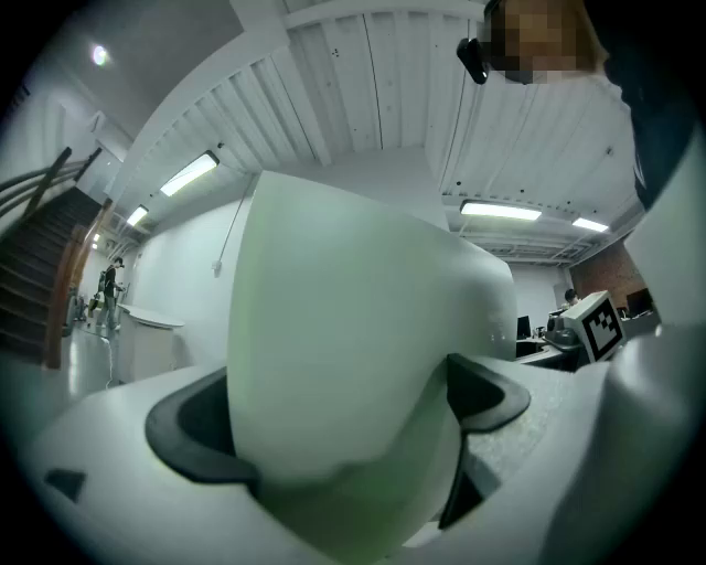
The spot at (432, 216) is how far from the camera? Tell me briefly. From the lens, the spot at (432, 216) is about 111.3cm away.
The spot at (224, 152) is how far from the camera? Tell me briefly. The spot at (224, 152) sits 137.5cm from the camera.
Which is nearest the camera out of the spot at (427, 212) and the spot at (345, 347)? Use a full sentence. Comparing the spot at (427, 212) and the spot at (345, 347), the smaller distance from the camera belongs to the spot at (345, 347).
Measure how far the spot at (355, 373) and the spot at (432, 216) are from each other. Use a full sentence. From the spot at (355, 373) to the spot at (432, 216) it is 127.8cm.
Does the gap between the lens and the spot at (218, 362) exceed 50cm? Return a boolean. true
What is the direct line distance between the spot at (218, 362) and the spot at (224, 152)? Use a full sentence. As the crow flies, the spot at (218, 362) to the spot at (224, 152) is 223.6cm.
